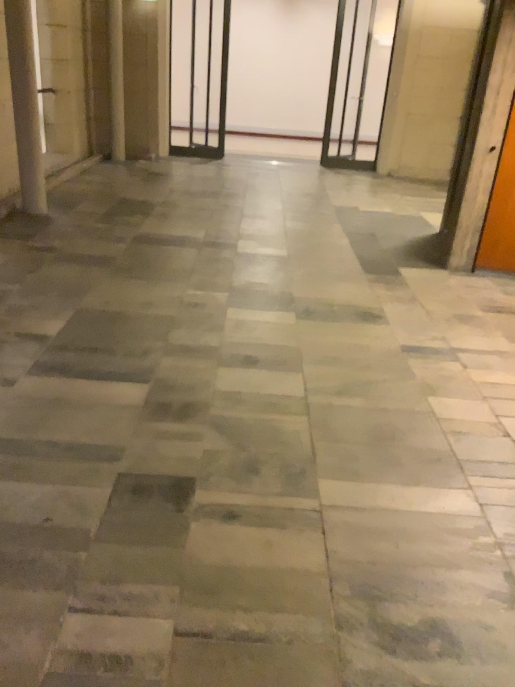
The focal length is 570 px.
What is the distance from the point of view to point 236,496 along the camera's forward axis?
6.77ft

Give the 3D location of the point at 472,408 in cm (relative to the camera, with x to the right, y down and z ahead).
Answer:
(103, 34, 274)

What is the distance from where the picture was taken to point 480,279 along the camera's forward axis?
14.9ft

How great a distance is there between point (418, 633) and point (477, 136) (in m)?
3.92

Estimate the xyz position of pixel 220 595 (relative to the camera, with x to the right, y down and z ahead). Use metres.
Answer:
(-0.11, 0.76, 1.67)

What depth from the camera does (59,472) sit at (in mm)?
2104

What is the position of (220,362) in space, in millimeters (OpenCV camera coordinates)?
(-189, 136, 2969)

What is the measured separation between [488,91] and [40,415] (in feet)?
12.7

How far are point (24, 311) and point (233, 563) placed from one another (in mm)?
2214

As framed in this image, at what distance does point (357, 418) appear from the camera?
2590 millimetres

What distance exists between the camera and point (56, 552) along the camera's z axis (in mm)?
1763

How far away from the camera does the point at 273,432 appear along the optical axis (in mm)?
2445

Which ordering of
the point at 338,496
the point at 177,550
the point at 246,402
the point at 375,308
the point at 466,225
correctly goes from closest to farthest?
the point at 177,550
the point at 338,496
the point at 246,402
the point at 375,308
the point at 466,225

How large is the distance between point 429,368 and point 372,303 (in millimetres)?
920

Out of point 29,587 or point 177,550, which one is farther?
point 177,550

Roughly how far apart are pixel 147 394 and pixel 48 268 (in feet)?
6.17

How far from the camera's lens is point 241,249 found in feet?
15.7

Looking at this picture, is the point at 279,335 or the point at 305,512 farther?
the point at 279,335

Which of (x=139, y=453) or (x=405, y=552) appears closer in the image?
(x=405, y=552)

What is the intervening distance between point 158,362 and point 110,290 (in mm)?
1055

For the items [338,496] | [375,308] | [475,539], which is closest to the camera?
[475,539]

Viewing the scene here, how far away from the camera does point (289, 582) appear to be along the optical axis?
1.74 meters

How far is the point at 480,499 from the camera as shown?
84.1 inches
